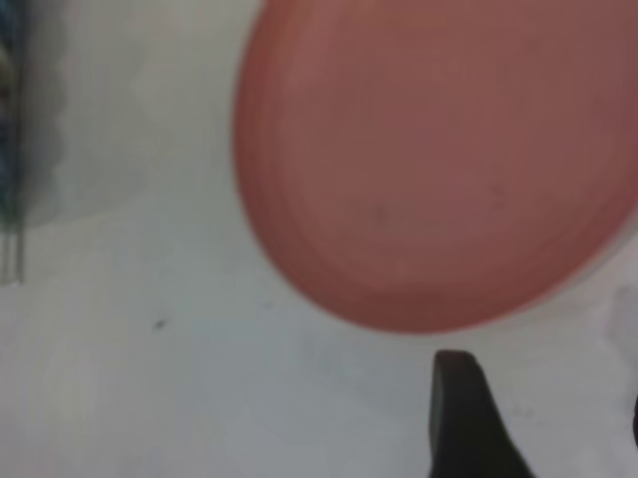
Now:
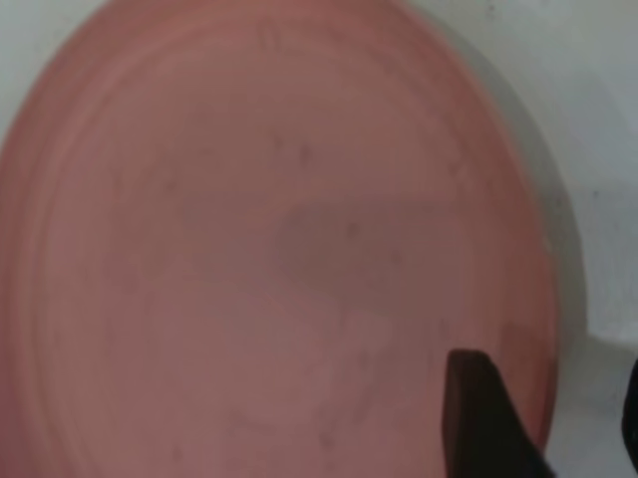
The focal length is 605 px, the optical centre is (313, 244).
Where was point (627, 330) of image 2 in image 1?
out of view
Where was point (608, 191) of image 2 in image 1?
out of view
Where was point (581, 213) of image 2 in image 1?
out of view
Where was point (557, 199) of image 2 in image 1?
out of view
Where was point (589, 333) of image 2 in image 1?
out of view
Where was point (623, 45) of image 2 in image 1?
out of view
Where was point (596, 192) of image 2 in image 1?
out of view
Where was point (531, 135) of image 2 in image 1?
out of view
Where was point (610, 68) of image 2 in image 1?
out of view
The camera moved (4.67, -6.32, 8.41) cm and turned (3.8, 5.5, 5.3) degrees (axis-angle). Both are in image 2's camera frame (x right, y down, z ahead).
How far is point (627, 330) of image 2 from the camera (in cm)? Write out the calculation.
Same point in image 1: out of view, so can't triangulate
Estimated depth ~ 13.7 cm
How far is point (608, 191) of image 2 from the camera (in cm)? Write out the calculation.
Same point in image 1: out of view, so can't triangulate
Estimated depth ~ 14.0 cm
